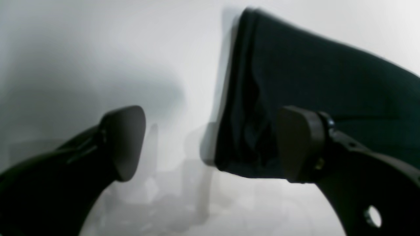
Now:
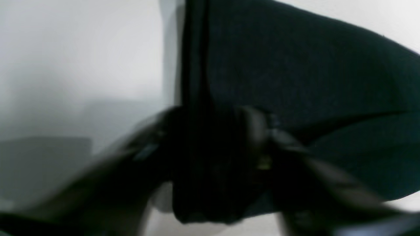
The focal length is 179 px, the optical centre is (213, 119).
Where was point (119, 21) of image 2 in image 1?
[194, 40]
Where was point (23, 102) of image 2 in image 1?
[135, 84]
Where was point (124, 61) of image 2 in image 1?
[194, 64]
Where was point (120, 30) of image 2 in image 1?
[194, 45]
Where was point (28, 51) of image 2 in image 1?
[142, 54]
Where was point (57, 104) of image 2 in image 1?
[153, 87]
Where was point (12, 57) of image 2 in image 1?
[133, 57]
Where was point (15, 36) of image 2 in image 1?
[137, 45]
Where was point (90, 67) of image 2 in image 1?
[174, 66]
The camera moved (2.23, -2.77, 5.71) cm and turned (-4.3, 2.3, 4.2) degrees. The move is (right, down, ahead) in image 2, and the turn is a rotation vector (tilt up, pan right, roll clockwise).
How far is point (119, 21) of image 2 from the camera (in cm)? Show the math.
Match in image 1: (194, 40)
Lens distortion: small
With the camera's turn undone = (194, 40) rotated by (4.3, -2.3, -4.2) degrees = (179, 25)
Disparity in x = 179 − 119 = 60 px
Pixels from centre = 179 − 213 = -34 px
Depth = (focal length × move right − pixels from centre × move ahead) / disparity = (179 × 2.23 − (-34) × 5.71) / 60 = (399.17 − (-194.14)) / 60 = 593.31 / 60 = 9.9 cm
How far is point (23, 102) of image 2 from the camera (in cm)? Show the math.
Match in image 1: (135, 84)
Lens distortion: small
With the camera's turn undone = (135, 84) rotated by (4.3, -2.3, -4.2) degrees = (122, 75)
Disparity in x = 122 − 23 = 99 px
Pixels from centre = 122 − 213 = -91 px
Depth = (focal length × move right − pixels from centre × move ahead) / disparity = (179 × 2.23 − (-91) × 5.71) / 99 = (399.17 − (-519.61)) / 99 = 918.78 / 99 = 9.3 cm
